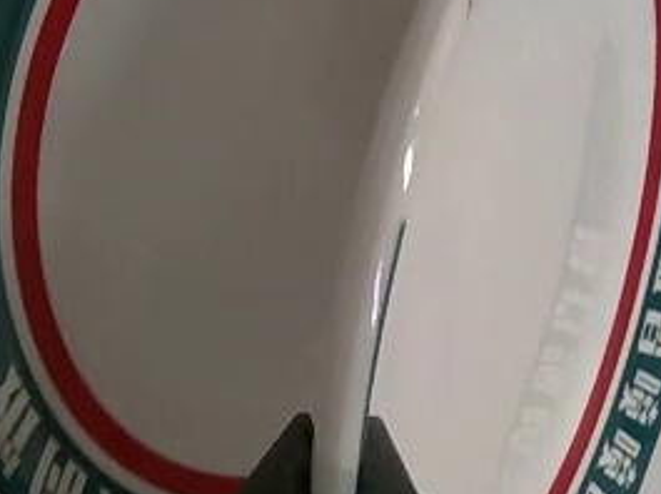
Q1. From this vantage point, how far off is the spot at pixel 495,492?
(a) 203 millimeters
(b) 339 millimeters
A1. a

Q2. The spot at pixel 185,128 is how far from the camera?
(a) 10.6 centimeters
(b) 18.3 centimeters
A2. b

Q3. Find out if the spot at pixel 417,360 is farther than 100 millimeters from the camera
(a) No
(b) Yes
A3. b

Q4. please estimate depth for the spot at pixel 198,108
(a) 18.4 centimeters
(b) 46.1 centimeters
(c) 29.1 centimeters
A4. a

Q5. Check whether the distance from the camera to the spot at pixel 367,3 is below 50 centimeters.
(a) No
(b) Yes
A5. b

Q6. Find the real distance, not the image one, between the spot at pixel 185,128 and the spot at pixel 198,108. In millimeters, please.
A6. 4 millimeters

